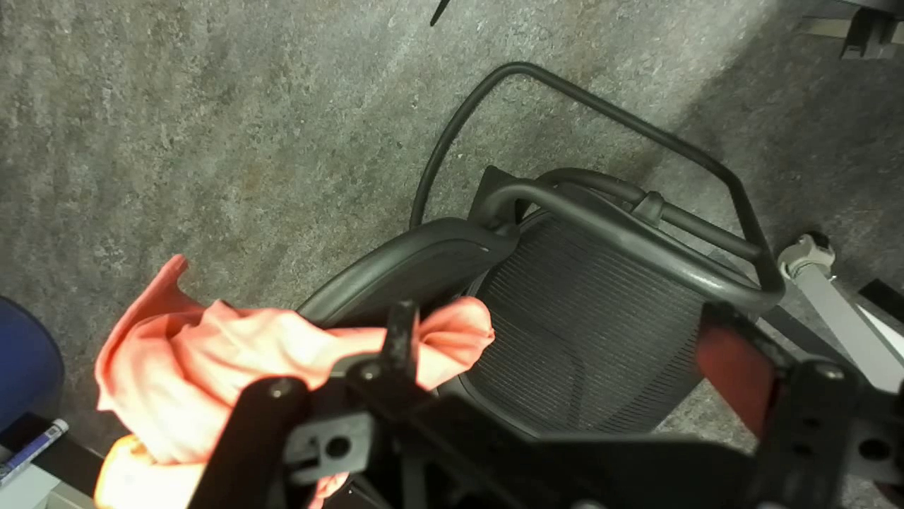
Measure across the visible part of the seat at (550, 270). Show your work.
Real span ≈ 76.1 cm
Edges: (425, 170), (694, 385)
Span in pixels = √((694 - 425)² + (385 - 170)²) = 344 px
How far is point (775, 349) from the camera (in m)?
0.126
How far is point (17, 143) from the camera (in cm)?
153.2
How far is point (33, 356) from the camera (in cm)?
184.8
